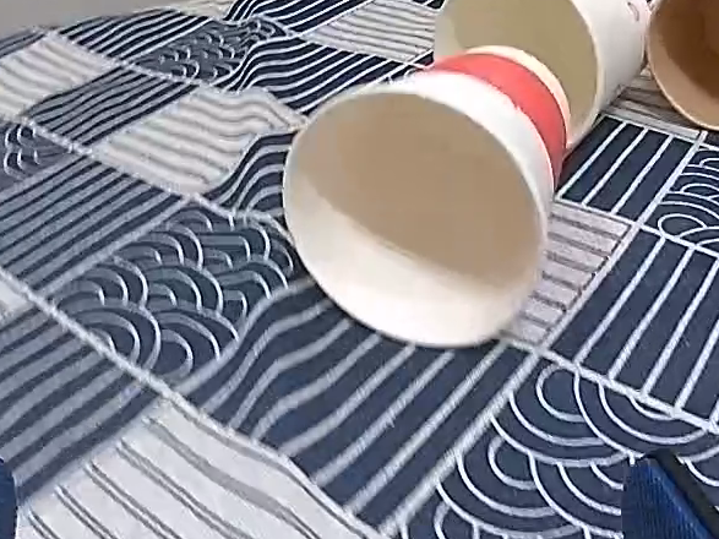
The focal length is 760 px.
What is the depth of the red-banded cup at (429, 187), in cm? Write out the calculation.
Real size: about 7.1 cm
Edges: (290, 157), (548, 214)
Size in pixels = sqrt((548 - 290)^2 + (214 - 157)^2) = 264 px
Depth = focal length * real size / size in pixels = 760 * 7.1 / 264 = 20.4 cm
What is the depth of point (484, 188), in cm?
18.7
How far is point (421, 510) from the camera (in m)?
0.17
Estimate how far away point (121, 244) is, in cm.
27.0
